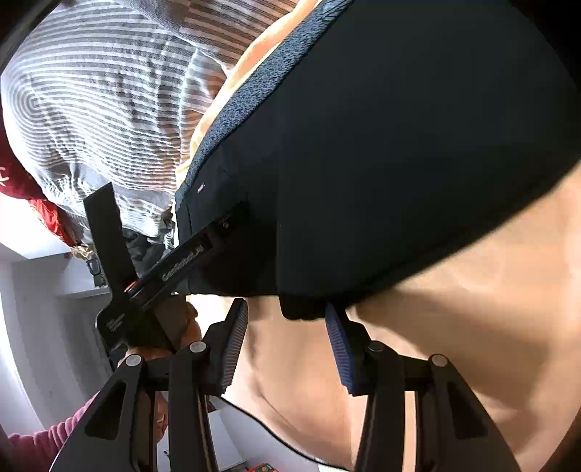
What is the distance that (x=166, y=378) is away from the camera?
61 mm

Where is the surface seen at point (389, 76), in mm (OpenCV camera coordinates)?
(48, -80, 73)

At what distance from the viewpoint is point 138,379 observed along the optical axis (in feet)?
0.18

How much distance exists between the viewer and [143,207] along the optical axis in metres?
0.45

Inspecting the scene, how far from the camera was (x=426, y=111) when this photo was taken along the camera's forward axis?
0.07 metres

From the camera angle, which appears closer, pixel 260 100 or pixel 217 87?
pixel 260 100

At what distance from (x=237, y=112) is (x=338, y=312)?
7.39 inches

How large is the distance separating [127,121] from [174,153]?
0.10 meters

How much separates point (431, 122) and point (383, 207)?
45 mm

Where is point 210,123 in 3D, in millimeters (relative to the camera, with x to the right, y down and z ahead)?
(-98, -158, 244)

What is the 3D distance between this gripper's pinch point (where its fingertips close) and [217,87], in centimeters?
25.2

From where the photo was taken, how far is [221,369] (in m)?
0.07

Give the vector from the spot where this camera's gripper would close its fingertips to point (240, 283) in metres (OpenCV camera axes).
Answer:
(-0.047, -0.001, 0.088)

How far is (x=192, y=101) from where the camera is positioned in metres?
0.22

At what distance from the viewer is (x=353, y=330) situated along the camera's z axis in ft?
0.29

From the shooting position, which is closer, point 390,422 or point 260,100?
point 390,422

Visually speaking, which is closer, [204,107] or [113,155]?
[204,107]

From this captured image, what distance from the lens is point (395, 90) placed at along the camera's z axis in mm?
75

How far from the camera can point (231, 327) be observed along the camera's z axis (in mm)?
89

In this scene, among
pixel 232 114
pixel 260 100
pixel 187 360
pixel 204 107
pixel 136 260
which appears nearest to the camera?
pixel 187 360

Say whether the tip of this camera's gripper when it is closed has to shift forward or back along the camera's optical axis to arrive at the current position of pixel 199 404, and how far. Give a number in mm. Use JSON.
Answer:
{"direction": "back", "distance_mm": 80}

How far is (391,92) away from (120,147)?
0.40 metres

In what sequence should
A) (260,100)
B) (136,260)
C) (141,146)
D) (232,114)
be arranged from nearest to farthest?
(260,100) → (232,114) → (141,146) → (136,260)

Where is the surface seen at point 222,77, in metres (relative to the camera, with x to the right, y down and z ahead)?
(-0.073, -0.194, 0.195)

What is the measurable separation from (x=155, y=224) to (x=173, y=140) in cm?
33.1

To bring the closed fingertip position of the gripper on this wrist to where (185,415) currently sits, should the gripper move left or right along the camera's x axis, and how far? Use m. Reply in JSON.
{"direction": "left", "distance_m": 0.029}

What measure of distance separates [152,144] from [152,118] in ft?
0.18
